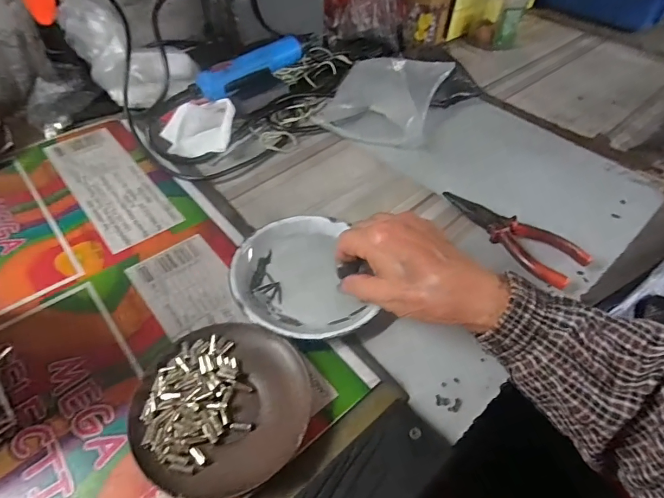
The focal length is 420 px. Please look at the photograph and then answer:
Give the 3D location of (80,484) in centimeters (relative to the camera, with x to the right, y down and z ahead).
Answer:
(-15.4, 14.4, 25.8)

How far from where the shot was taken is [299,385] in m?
0.288

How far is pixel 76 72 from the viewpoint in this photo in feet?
1.677

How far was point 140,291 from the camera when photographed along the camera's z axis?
35.5 cm

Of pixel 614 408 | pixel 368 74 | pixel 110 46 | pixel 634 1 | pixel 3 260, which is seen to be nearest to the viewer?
pixel 614 408

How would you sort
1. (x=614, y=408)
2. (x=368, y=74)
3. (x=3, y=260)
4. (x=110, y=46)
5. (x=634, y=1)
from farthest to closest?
1. (x=634, y=1)
2. (x=368, y=74)
3. (x=110, y=46)
4. (x=3, y=260)
5. (x=614, y=408)

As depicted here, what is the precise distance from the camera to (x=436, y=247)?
0.283m

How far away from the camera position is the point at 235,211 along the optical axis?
16.80 inches

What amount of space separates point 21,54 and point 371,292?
0.496 metres

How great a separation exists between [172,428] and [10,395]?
122 mm

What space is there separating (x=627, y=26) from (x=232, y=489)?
1.026 metres

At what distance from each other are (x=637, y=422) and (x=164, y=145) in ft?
1.642

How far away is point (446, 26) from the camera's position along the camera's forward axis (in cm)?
72.0

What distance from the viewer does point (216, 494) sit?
0.791ft

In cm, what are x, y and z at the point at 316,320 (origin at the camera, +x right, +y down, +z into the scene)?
(-1.3, 5.9, 34.2)

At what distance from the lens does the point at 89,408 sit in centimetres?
28.9

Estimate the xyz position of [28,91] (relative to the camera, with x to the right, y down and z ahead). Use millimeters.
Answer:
(-361, -187, 500)

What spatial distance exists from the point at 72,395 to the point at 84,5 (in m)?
0.414

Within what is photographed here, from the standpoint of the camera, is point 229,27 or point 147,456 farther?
point 229,27

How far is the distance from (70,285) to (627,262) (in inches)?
60.06

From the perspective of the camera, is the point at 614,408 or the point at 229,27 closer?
the point at 614,408

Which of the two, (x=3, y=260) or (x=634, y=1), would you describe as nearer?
(x=3, y=260)

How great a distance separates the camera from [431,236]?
0.291m
